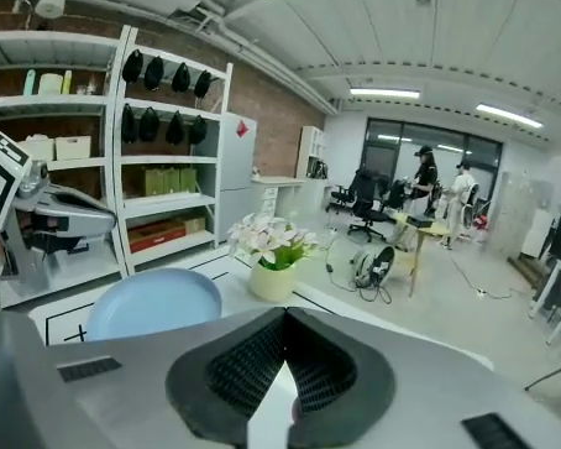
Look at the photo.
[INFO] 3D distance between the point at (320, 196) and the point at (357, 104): 2.72m
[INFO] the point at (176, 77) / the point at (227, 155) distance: 0.95m
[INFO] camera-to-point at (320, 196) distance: 4.31m
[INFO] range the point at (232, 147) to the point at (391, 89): 2.80m
